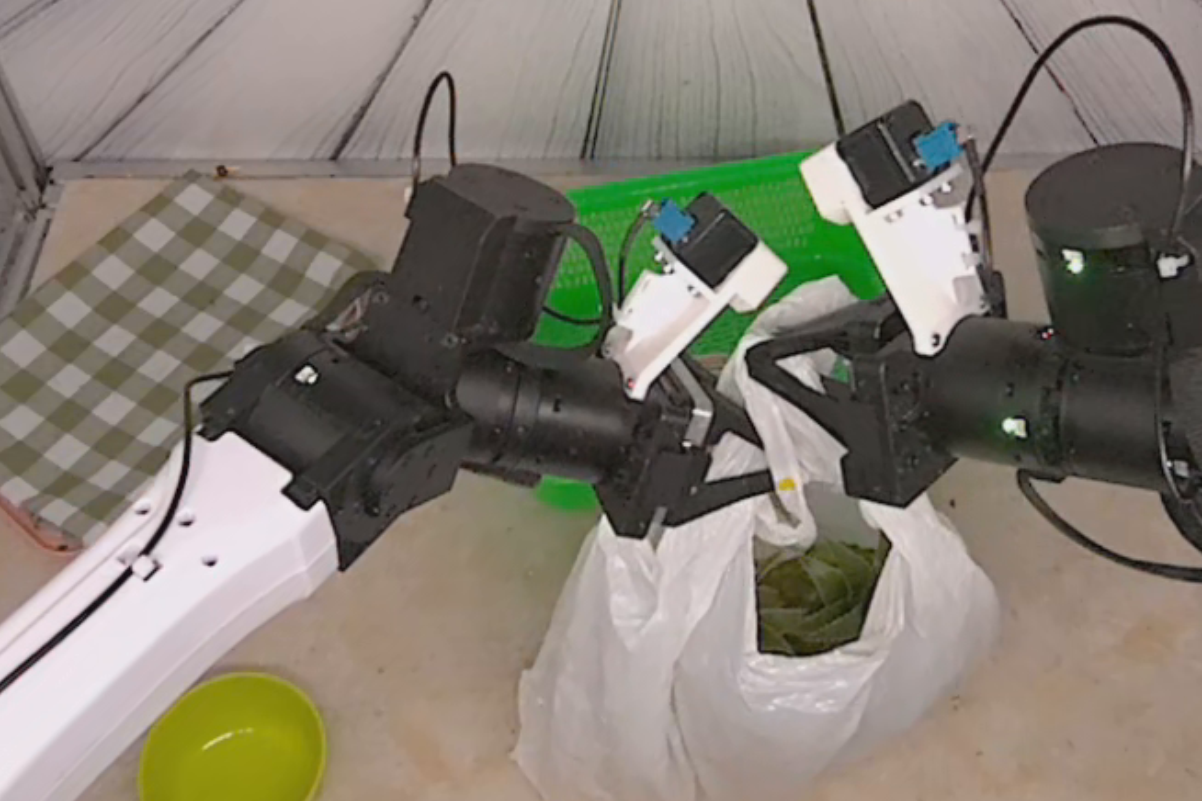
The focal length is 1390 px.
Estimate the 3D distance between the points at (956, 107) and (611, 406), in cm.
71.3
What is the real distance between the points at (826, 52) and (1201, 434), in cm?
77.9
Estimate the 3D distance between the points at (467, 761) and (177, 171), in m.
0.613
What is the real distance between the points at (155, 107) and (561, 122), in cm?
36.0
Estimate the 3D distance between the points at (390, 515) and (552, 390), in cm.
9.9
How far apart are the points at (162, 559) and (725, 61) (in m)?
0.806
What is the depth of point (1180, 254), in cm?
43.1
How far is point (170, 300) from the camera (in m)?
1.139
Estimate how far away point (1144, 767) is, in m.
0.889
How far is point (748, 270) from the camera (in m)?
0.615
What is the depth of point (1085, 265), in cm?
45.2
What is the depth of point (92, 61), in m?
1.191
